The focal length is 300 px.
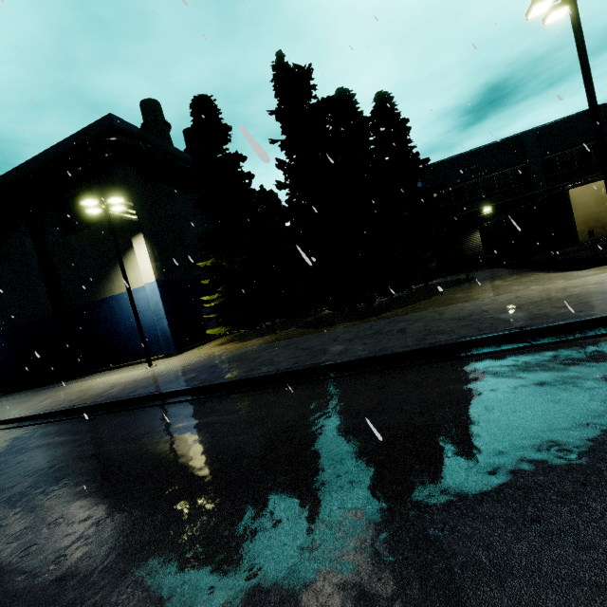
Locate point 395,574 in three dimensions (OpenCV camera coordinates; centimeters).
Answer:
(71, 211, 237)

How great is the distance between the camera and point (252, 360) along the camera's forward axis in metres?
11.0

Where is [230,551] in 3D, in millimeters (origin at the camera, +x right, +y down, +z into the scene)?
(-719, 2456, 3006)

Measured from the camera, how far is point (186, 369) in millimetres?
12930

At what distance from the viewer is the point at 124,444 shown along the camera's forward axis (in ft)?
22.0

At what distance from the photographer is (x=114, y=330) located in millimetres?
22406

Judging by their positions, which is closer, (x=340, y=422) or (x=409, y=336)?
(x=340, y=422)

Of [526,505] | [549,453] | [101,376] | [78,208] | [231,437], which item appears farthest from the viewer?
[78,208]

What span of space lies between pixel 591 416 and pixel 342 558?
3.35 meters

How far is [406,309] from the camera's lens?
14617 millimetres

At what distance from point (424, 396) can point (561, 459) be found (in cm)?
223

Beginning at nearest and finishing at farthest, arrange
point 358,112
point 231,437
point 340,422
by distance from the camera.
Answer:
point 340,422
point 231,437
point 358,112

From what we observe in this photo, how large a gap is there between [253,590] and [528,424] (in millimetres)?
3559

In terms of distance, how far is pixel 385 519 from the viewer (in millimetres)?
2910

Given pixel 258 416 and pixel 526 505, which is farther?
pixel 258 416

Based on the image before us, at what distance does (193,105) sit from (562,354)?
77.9 ft

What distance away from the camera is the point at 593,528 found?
91.4 inches

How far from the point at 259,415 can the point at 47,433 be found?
7705 millimetres

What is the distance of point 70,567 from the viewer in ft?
11.0

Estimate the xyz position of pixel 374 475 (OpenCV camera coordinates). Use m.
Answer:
(0.83, 2.03, 3.57)

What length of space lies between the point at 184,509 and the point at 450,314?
9286 millimetres

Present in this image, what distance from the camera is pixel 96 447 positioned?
7012 mm

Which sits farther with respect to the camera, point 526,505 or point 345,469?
point 345,469
